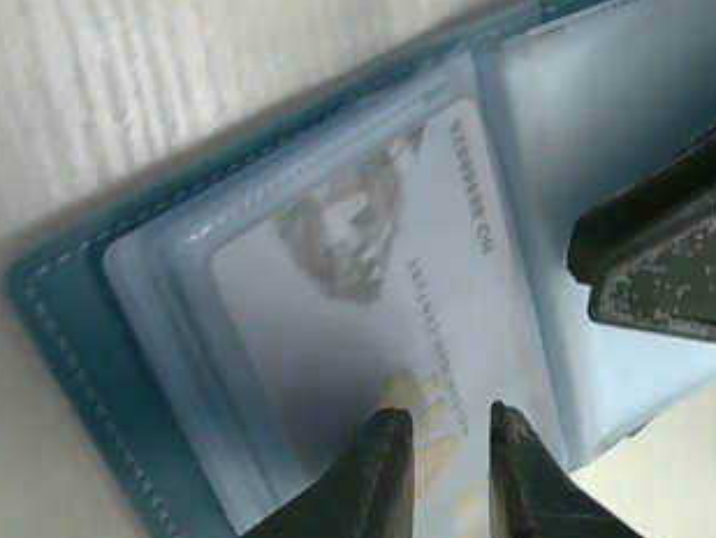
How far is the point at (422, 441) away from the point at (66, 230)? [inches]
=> 2.7
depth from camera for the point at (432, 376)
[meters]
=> 0.155
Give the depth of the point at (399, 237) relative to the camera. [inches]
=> 5.7
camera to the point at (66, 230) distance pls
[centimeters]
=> 12.9
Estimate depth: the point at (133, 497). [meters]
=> 0.142
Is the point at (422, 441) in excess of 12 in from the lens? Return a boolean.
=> False
